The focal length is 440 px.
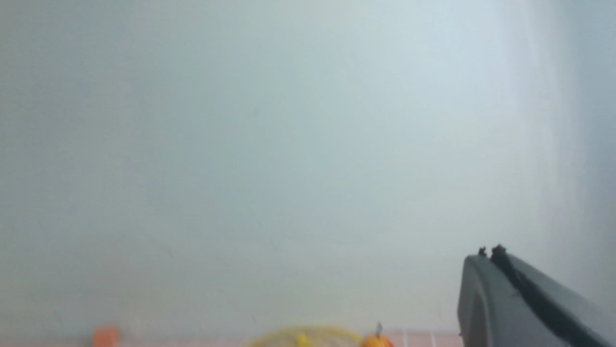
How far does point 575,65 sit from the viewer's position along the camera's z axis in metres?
0.679

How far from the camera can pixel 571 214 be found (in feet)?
2.311

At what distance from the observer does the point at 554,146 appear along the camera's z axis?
0.692 metres

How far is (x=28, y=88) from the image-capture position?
67.4 centimetres

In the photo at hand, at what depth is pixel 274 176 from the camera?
0.690 metres

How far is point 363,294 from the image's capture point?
718mm

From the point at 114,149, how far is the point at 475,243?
0.592 meters

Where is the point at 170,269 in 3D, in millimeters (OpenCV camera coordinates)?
(-236, 141, 706)

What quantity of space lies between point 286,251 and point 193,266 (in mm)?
153

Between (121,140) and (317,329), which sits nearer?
(121,140)

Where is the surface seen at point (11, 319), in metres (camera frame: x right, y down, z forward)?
(-0.499, 0.225, 0.713)

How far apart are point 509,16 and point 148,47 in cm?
55.4

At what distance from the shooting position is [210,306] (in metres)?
0.716

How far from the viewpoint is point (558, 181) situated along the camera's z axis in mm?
698

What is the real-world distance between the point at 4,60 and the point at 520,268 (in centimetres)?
80.3

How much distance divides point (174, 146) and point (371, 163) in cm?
31.0

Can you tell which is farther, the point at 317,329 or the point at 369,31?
the point at 317,329

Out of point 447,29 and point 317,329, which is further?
point 317,329

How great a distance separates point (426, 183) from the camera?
69.5 centimetres

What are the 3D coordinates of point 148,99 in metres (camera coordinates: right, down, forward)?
(-0.260, -0.127, 0.676)

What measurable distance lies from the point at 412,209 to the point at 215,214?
0.315m
